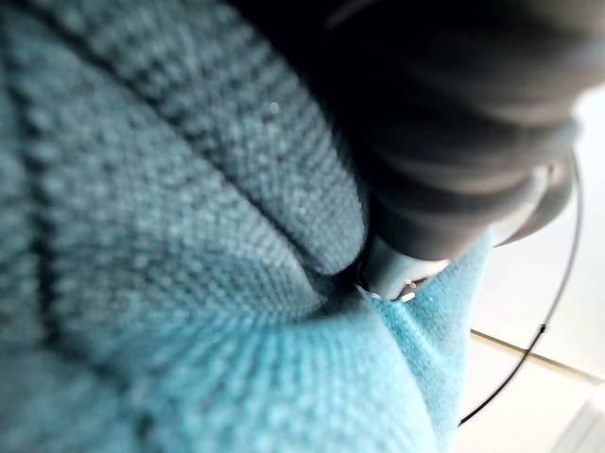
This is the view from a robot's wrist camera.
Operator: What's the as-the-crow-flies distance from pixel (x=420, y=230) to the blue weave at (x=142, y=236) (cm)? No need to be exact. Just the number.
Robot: 6
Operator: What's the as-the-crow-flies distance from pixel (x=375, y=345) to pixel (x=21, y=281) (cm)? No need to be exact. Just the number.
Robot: 7
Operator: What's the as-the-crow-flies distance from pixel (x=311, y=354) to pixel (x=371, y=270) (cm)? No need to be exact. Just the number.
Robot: 3
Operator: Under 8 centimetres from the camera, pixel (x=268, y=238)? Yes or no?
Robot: yes
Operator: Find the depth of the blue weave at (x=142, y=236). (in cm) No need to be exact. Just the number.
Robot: 5
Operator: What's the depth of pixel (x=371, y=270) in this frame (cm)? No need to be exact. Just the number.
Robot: 8
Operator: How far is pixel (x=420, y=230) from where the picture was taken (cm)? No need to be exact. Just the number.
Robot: 7
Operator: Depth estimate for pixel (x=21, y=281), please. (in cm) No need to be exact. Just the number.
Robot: 4
